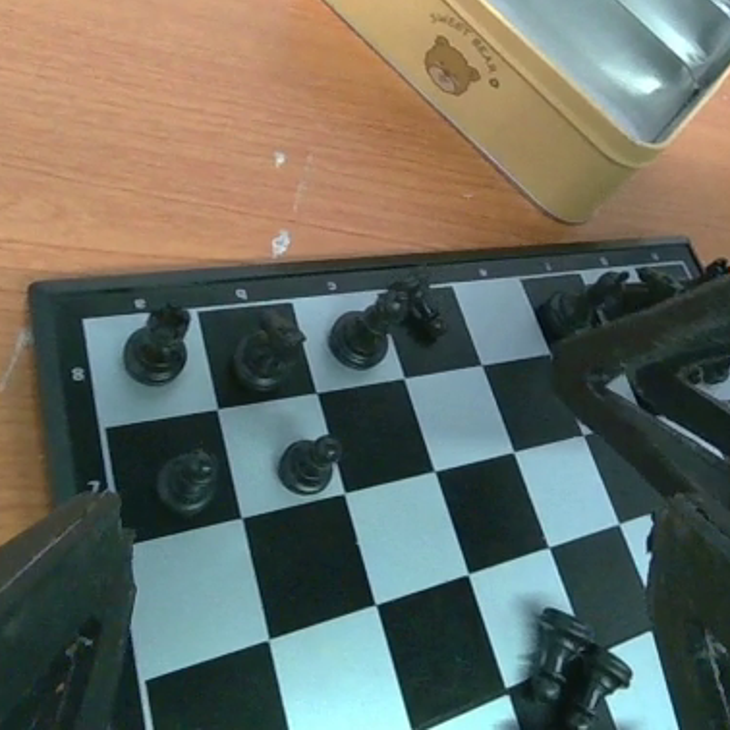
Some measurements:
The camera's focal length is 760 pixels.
- How far into the scene is the board, counting from the camera?
- 20.9 centimetres.
- Tell me the width of the black pawn near 308,460 in the real world.
- 1.6 centimetres.
